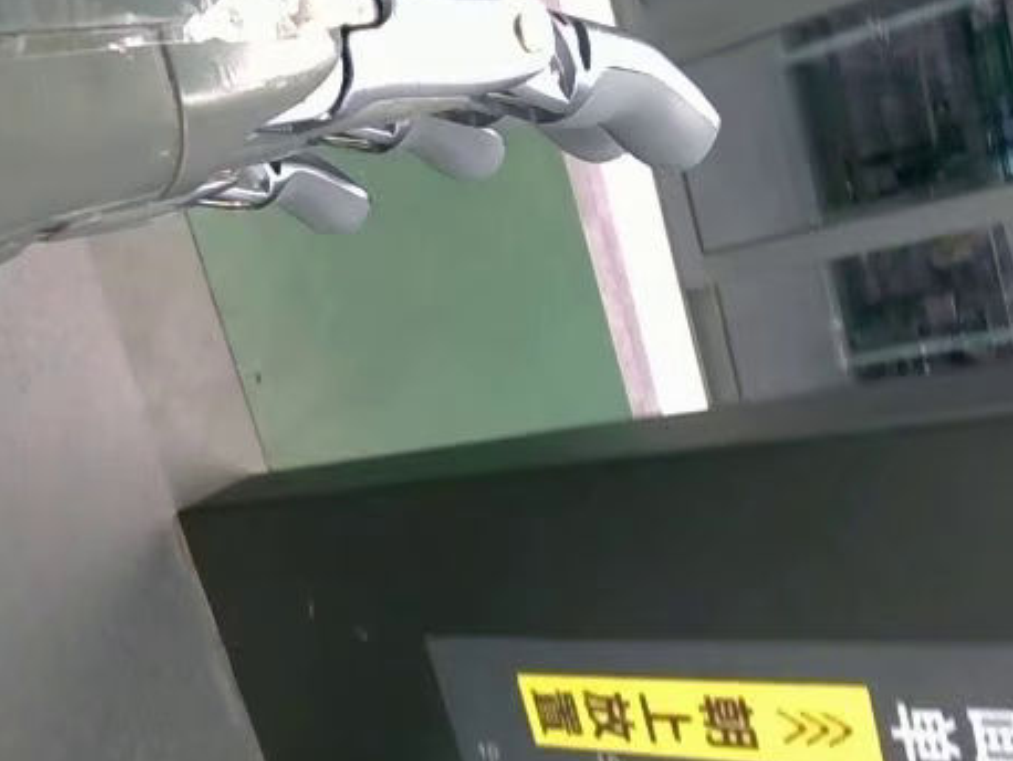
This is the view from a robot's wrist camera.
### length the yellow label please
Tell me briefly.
9.2 cm, roughly.

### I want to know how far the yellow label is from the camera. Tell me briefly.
Roughly 22.3 cm.

